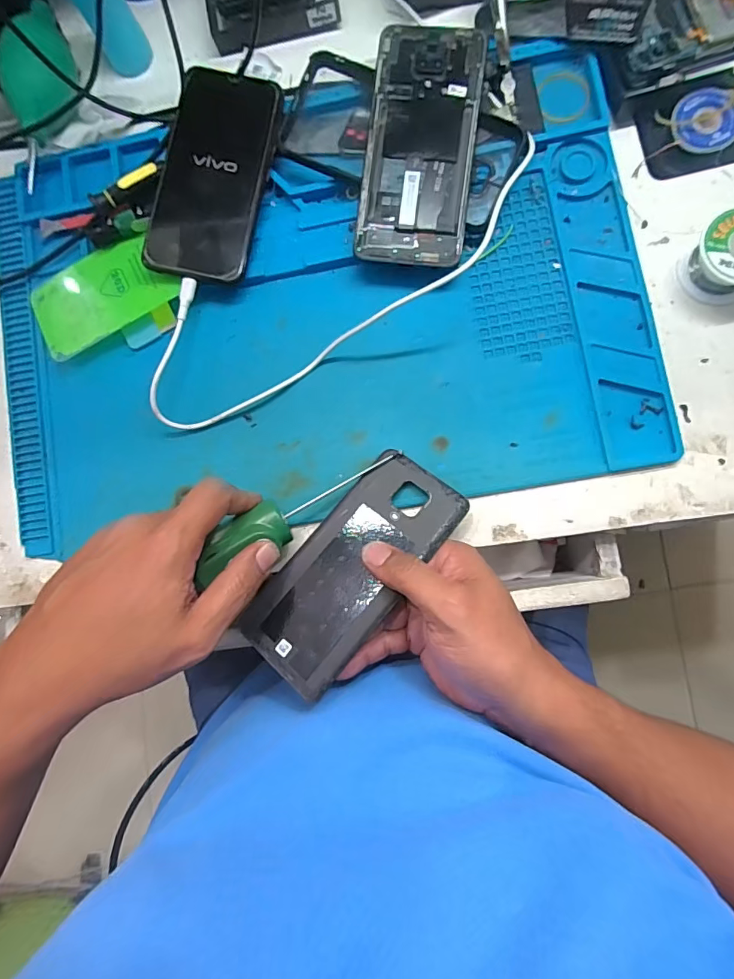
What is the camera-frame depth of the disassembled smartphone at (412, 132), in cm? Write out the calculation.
Edges: (436, 27), (406, 266)
True size across the view ≈ 16.7 cm
Size in pixels = √((436 − 406)² + (266 − 27)²) = 241 px
Focal length ≈ 460 px
Distance from the camera = focal length × true size / size in pixels = 460 × 16.7 / 241 = 31.9 cm
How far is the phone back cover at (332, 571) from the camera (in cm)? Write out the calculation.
Edges: (432, 474), (271, 667)
True size across the view ≈ 16.6 cm
Size in pixels = √((432 − 271)² + (667 − 474)²) = 251 px
Distance from the camera = focal length × true size / size in pixels = 460 × 16.6 / 251 = 30.4 cm
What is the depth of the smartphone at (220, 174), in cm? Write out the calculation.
Edges: (240, 75), (189, 277)
True size across the view ≈ 15.3 cm
Size in pixels = √((240 − 189)² + (277 − 75)²) = 208 px
Distance from the camera = focal length × true size / size in pixels = 460 × 15.3 / 208 = 33.8 cm
